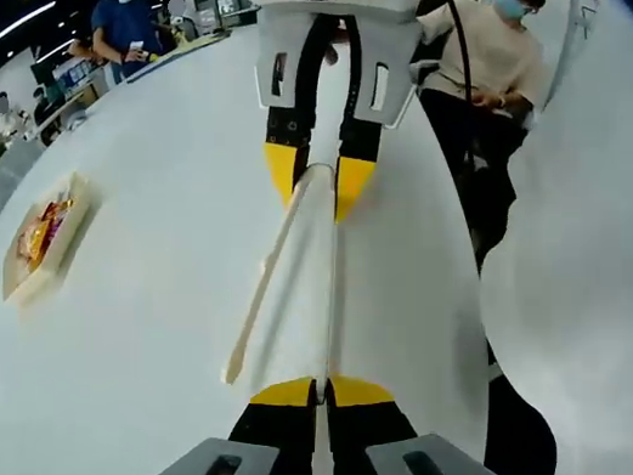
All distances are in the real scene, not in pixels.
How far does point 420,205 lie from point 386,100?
10.1 cm

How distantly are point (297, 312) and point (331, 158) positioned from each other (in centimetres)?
14.7

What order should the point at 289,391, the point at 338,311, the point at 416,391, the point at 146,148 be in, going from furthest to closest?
the point at 146,148
the point at 338,311
the point at 416,391
the point at 289,391

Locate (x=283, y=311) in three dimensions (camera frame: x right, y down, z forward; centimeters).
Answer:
(-1.9, 4.3, 14.6)

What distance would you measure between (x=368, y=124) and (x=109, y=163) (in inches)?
14.74

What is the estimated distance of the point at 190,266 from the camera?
169mm

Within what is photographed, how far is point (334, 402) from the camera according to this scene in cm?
7.8

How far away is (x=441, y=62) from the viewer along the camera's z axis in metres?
0.829

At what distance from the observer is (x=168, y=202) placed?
0.695 feet

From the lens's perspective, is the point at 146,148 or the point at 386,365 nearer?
the point at 386,365

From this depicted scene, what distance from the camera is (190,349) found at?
0.133m

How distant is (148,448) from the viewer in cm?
9.1

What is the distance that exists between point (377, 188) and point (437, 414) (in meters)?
0.169

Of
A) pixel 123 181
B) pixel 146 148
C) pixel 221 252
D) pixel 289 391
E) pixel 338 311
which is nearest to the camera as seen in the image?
pixel 289 391

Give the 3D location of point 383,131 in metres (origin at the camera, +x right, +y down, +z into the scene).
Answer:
(0.073, -0.116, 0.259)

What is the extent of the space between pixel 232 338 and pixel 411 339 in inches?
4.12

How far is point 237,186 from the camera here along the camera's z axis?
21.5 centimetres

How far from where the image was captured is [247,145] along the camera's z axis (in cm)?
25.5

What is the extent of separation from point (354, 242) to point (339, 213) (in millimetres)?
27

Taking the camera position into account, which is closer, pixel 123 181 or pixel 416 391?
pixel 416 391

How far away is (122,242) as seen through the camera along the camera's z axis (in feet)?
0.615

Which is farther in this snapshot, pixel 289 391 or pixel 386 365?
pixel 386 365

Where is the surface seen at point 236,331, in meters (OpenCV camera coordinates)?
(-0.048, 0.055, 0.140)
